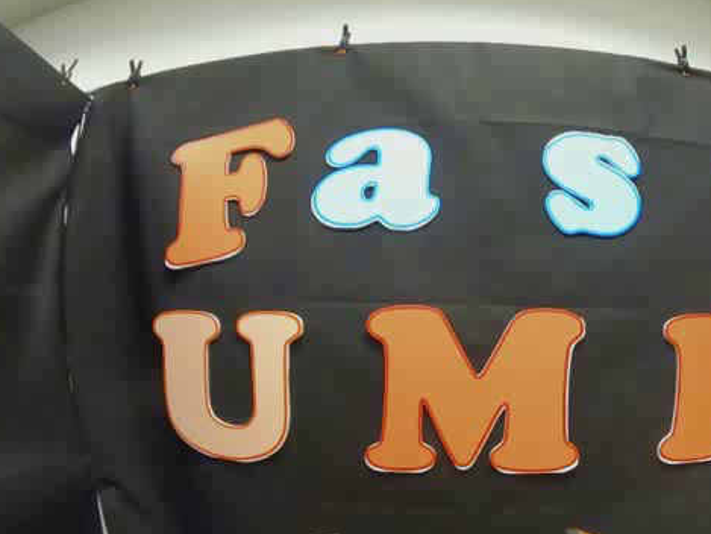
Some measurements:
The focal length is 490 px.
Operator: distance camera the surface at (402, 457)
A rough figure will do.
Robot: roughly 731 millimeters
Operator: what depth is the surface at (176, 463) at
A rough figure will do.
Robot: roughly 873 millimeters
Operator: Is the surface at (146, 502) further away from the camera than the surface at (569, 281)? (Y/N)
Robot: Y
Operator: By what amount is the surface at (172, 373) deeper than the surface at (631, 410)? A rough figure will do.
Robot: roughly 253 millimeters
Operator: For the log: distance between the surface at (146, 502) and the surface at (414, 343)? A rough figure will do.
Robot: roughly 713 millimeters
